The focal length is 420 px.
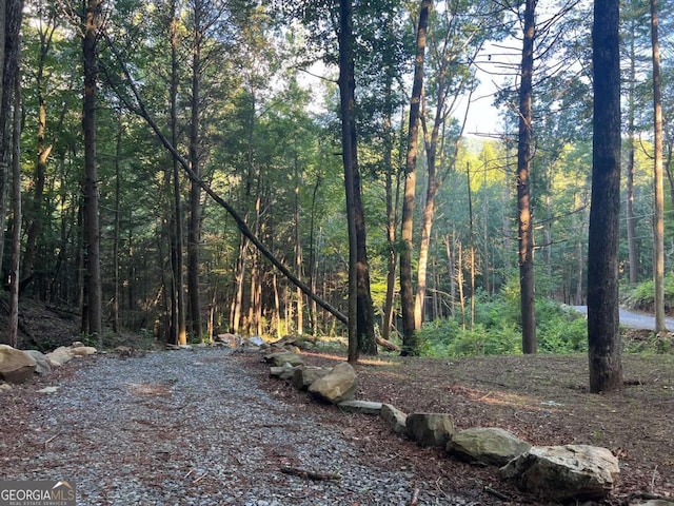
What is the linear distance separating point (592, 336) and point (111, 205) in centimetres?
1901

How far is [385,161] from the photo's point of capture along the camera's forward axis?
12859 millimetres

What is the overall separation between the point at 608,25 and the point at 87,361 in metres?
10.7

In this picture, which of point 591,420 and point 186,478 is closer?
point 186,478

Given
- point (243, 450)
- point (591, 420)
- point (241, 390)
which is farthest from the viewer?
point (241, 390)

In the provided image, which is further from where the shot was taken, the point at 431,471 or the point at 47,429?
the point at 47,429

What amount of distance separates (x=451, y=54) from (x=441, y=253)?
25668mm

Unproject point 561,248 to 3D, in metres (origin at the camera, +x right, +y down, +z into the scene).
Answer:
(21.40, -0.45, 40.34)

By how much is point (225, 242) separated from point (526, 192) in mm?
18401

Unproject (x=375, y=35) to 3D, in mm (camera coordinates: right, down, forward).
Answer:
(776, -4393, 8562)

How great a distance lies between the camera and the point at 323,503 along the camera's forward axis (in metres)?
2.88

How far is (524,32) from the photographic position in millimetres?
11406

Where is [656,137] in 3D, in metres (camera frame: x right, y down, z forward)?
(9.41, -3.40, 12.48)

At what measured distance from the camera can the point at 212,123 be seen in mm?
16969

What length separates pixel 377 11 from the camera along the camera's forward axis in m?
7.96

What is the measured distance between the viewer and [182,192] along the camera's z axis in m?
18.5

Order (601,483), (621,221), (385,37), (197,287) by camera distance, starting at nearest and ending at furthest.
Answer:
(601,483), (385,37), (197,287), (621,221)

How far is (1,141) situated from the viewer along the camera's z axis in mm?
5676

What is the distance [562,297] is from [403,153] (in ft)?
128

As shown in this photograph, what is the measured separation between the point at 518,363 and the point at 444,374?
2454 millimetres

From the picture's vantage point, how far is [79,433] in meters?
4.07

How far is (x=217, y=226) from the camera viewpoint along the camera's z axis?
95.5 feet
